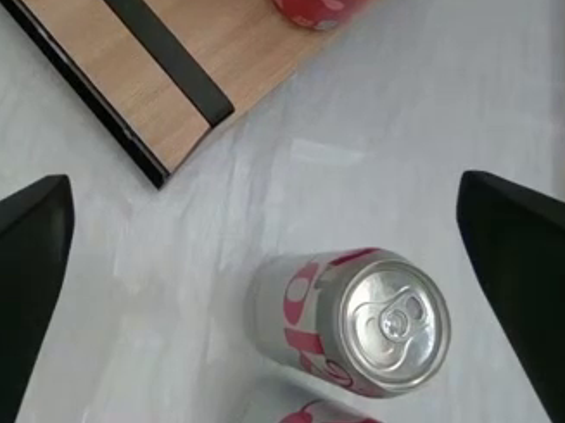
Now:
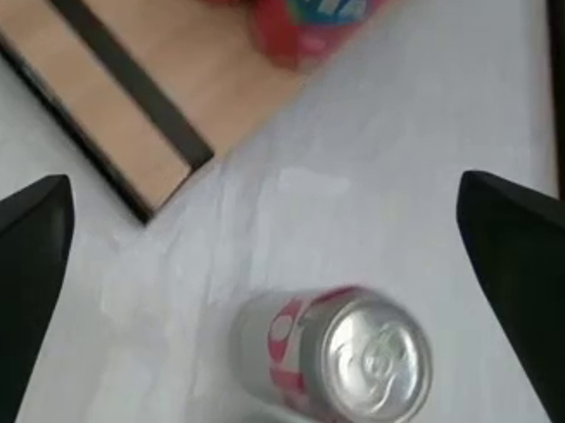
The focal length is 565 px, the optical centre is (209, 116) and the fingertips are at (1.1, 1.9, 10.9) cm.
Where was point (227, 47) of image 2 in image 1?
[244, 7]
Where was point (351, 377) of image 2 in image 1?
[368, 337]
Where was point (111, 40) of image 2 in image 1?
out of view
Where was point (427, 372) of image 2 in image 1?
[445, 332]
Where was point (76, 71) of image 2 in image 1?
[92, 32]
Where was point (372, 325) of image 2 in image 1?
[390, 286]
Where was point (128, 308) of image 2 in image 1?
[141, 273]
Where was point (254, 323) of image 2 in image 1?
[269, 287]
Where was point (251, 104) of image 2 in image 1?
[268, 66]
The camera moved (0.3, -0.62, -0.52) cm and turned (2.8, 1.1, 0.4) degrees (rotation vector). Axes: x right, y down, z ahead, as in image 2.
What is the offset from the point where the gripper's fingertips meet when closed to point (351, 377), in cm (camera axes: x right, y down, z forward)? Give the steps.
Same point in image 1: (368, 337)
Lens distortion: small
Corrected for the turn = (368, 337) rotated by (-2.8, -1.1, -0.4) degrees = (361, 367)
Shift in x = 361 - 351 = 10 px
Pixels from centre = 361 - 209 = 152 px
Depth = (focal length * move right - pixels from centre * move ahead) / shift = (565 * 0.3 - 152 * (-0.52)) / 10 = (169.5 - (-79.04)) / 10 = 248.54 / 10 = 24.9 cm
Right of the camera = (x - centre x) * depth / focal length = (351 - 209) * 24.9 / 565 = 6.3 cm
Down from the camera = (y - centre y) * depth / focal length = (377 - 116) * 24.9 / 565 = 11.5 cm
Offset = (right, down, depth) - fingertips = (6.3, 11.5, 24.9) - (1.1, 1.9, 10.9) = (5.2, 9.6, 14.0) cm
Between the fingers? no
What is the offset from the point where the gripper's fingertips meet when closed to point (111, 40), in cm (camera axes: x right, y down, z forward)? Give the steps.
Same point in image 1: out of view, so can't triangulate
Depth by eye ≈ 21.1 cm
Right of the camera = (x - centre x) * depth / focal length = (111 - 209) * 21.1 / 565 = -3.7 cm
Down from the camera = (y - centre y) * depth / focal length = (40 - 116) * 21.1 / 565 = -2.8 cm
Offset = (right, down, depth) - fingertips = (-3.7, -2.8, 21.1) - (1.1, 1.9, 10.9) = (-4.8, -4.7, 10.2) cm
Between the fingers? no
